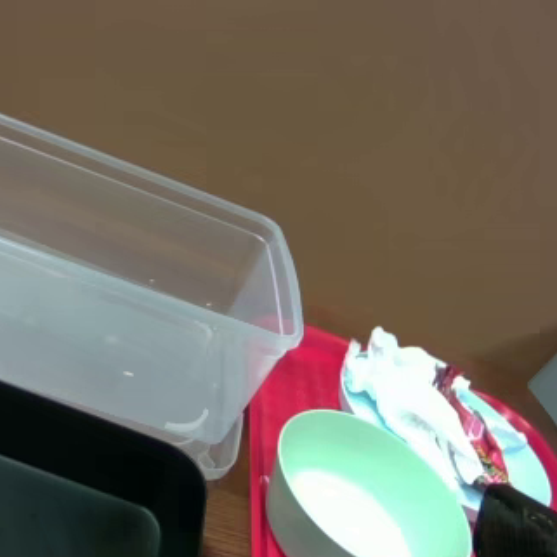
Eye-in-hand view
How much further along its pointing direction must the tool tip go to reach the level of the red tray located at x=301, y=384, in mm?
Roughly 323 mm ahead of the tips.
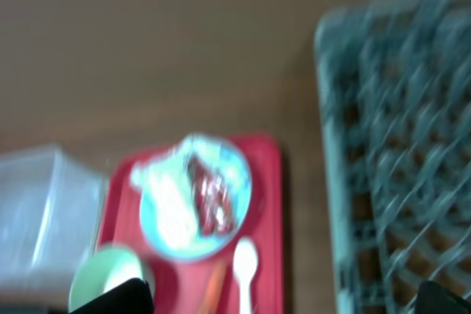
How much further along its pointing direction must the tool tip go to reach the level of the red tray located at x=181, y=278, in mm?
Roughly 284 mm ahead of the tips.
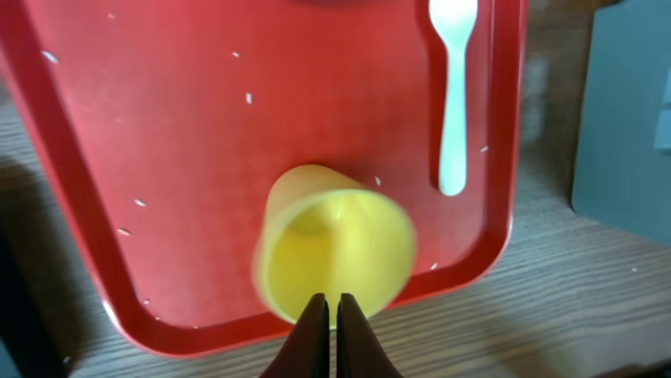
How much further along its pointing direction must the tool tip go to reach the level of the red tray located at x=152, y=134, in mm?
Roughly 129 mm ahead of the tips.
